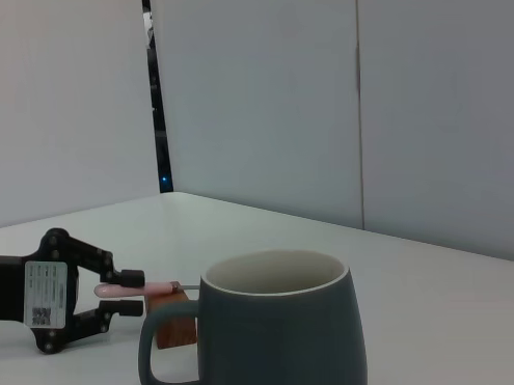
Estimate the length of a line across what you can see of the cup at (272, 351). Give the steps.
True size: about 12.1 cm
Opposite edges: (139, 351), (364, 351)
Size in the image = 364 - 139 = 225 px
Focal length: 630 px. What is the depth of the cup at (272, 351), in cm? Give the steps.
Distance = focal length * true size / size in the image = 630 * 12.1 / 225 = 33.9 cm
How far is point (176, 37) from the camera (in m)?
0.941
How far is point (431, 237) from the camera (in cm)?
64.4
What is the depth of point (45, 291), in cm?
45.7
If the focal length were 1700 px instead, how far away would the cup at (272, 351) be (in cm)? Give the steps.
Distance = focal length * true size / size in the image = 1700 * 12.1 / 225 = 91.4 cm
